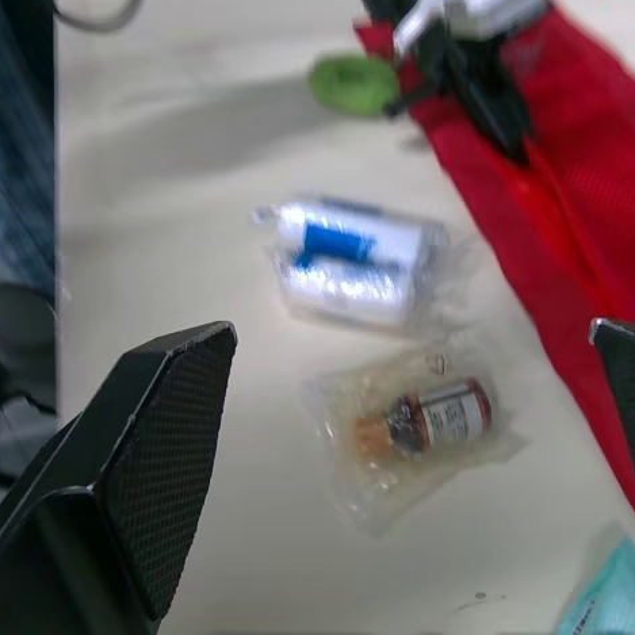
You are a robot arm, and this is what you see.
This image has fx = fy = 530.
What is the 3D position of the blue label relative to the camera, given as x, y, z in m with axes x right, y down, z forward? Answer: (-0.021, -0.037, 0.296)
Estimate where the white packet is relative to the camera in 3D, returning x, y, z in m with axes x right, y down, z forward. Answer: (0.020, 0.054, 0.251)
